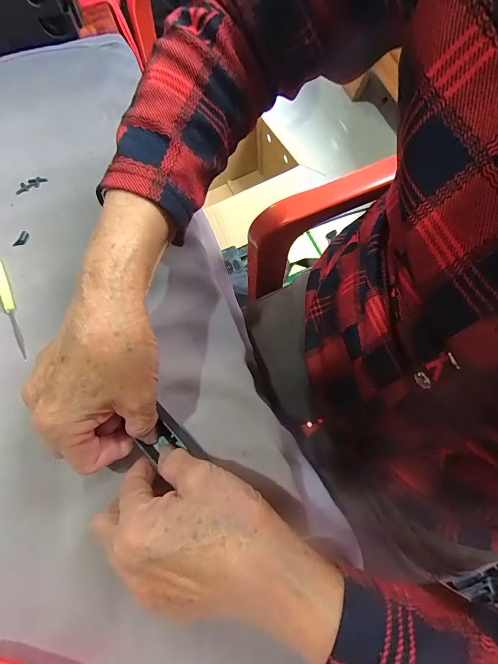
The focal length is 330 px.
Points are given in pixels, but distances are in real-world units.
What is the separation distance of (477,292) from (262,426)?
0.17 m

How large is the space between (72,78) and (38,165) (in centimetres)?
14.4

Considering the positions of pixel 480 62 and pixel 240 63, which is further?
pixel 240 63

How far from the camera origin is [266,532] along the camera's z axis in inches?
6.28

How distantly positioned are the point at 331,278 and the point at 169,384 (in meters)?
0.19

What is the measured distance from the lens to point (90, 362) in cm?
17.8

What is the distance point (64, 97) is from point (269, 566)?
52.4 centimetres

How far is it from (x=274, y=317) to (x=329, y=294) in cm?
9.0

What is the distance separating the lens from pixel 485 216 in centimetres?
15.7

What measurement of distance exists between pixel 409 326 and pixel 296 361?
18.6cm

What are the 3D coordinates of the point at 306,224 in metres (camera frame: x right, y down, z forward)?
(0.066, -0.124, 0.381)

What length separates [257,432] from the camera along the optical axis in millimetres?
261

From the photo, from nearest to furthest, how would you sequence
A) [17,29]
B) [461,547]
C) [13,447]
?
1. [13,447]
2. [461,547]
3. [17,29]

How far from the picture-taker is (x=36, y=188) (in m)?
0.36

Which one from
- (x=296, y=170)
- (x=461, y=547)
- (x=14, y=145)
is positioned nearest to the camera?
(x=461, y=547)

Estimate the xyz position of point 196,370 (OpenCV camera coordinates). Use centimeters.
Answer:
(-4.3, 3.2, 27.4)

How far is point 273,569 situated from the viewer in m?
0.15

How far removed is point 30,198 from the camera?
1.156 ft

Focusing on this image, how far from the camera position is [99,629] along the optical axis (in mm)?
221

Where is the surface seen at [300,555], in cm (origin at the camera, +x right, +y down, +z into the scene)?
(2.4, 10.3, 15.6)

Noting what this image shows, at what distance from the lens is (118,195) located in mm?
191

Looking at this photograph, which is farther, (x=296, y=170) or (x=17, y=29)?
(x=296, y=170)
